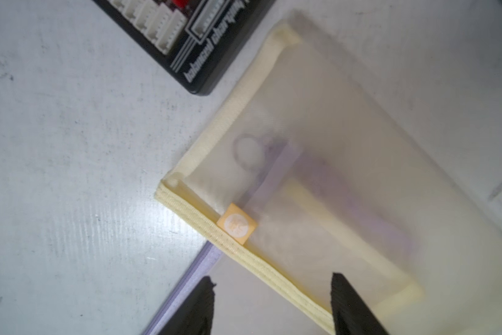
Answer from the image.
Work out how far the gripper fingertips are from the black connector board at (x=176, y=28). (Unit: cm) 13.0 centimetres
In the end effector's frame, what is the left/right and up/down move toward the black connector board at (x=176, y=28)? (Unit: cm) left by 4.9 centimetres, then up by 10.2 centimetres
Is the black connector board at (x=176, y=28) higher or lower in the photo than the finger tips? higher
